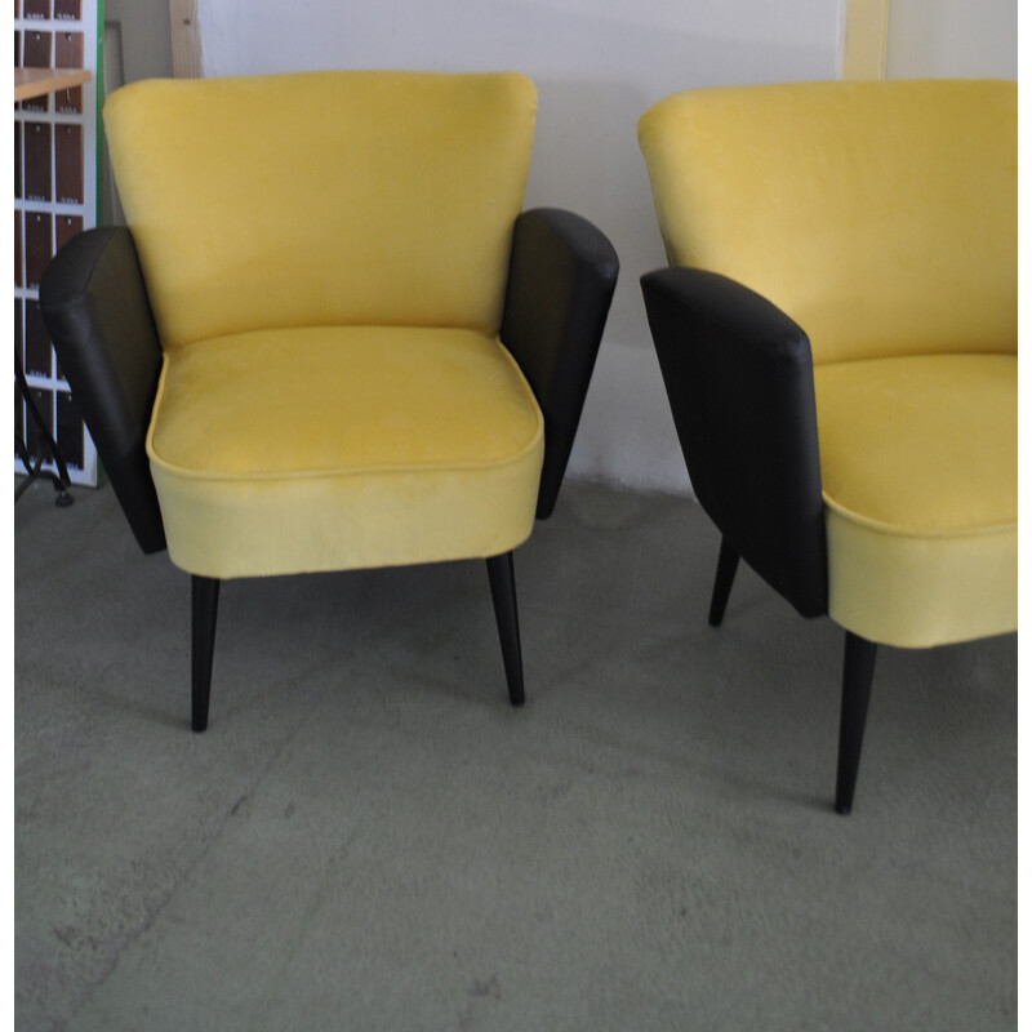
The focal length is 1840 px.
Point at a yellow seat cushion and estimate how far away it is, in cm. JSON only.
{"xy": [345, 450], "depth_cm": 216.4}
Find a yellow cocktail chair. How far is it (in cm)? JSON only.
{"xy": [850, 350], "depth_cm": 239.1}
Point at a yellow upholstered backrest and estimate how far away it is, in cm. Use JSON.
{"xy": [321, 196], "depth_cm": 251.5}
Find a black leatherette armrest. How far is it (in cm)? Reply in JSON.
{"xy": [744, 423], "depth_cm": 208.0}
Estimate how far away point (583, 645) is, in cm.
252.2
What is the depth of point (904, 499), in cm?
201.4
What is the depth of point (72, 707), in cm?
238.4
